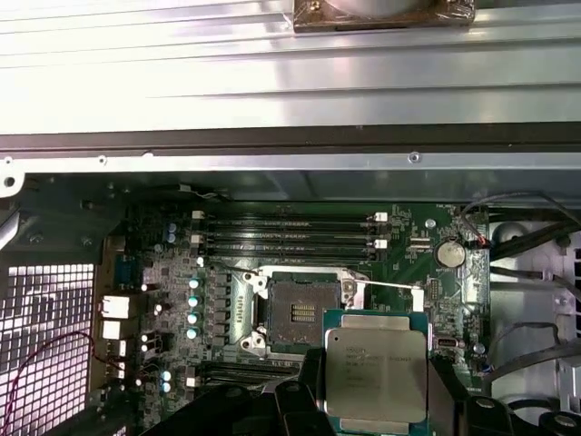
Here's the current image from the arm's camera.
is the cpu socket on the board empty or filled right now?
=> Empty
How far back from the lens is point (390, 135)?
=> 14.1cm.
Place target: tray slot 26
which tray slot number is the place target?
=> The place target is tray slot 26.
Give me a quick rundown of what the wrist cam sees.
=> A black gripper is holding a CPU over a motherboard mounted in a metal chassis. The board has a CPU socket, memory slots and a round coin cell, with cables on the right and a perforated panel on the left. A ridged metal surface runs across the top of the view.
I'm trying to figure out if point (469, 220) or the cpu at (376, 369) is closer to the camera. Which?
=> The cpu at (376, 369).
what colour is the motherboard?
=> Green
i need the depth for point (555, 157)
=> 13.2cm.
Estimate the camera's range to the green board at (164, 263).
=> 30.3cm.
